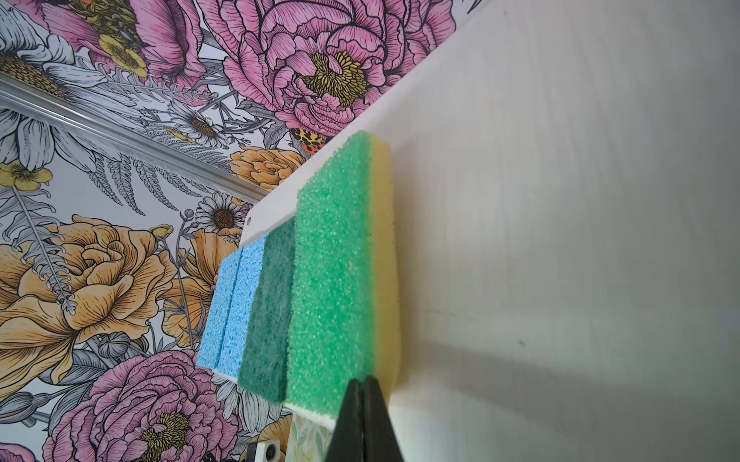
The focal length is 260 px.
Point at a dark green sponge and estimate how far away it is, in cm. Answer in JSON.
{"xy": [263, 379], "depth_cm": 16.6}
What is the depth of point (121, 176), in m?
0.59
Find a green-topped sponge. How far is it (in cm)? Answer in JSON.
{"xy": [343, 332], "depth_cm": 11.3}
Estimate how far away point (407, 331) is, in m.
0.12
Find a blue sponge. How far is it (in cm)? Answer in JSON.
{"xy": [250, 263], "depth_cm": 25.7}
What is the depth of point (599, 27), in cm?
9.1
